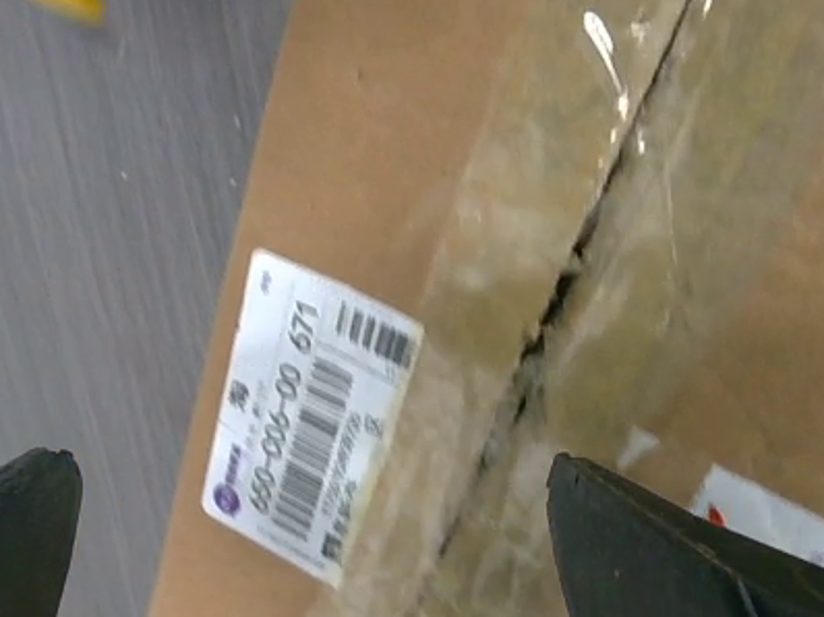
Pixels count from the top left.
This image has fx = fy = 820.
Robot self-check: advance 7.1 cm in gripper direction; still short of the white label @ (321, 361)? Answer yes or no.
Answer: no
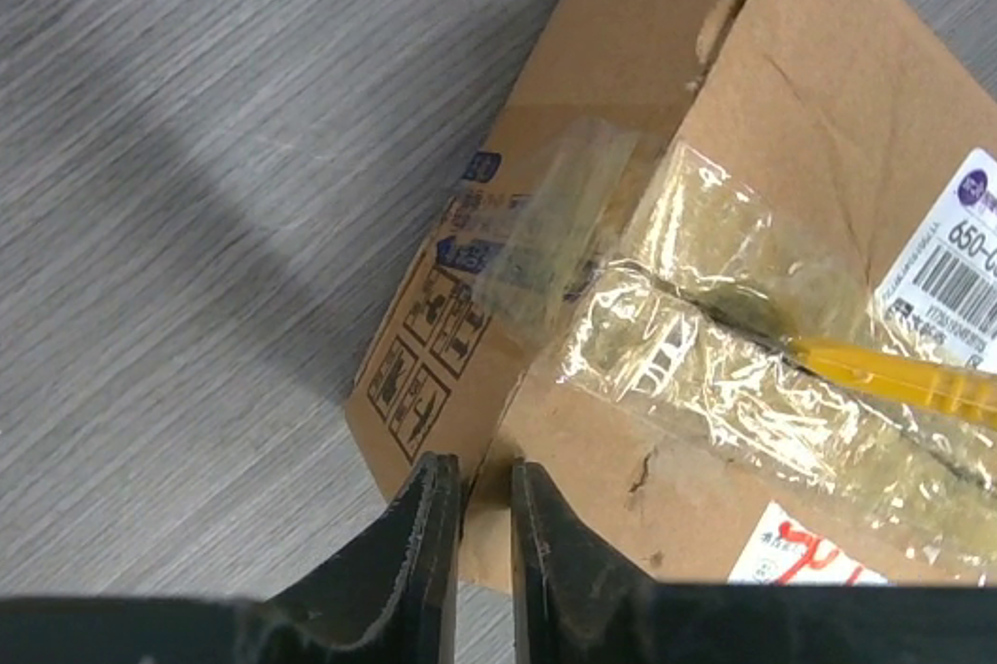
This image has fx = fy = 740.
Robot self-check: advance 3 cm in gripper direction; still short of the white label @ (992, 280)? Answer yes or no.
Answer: yes
